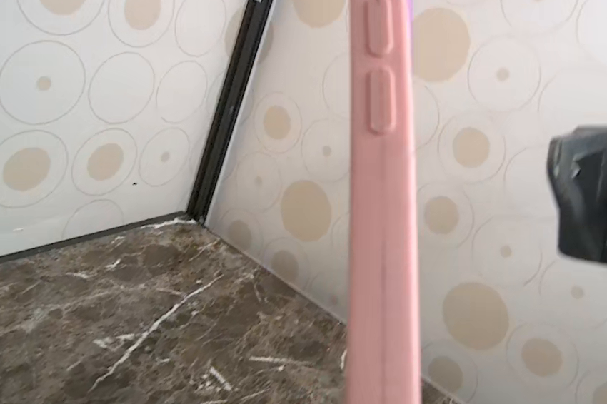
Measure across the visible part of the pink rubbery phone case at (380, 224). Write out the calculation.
Actual size: about 1.0 cm
Opposite edges: (350, 224), (415, 224)
Size in pixels = 415 - 350 = 65 px
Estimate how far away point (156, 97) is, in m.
0.759
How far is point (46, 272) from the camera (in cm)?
61.2
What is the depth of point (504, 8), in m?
0.700
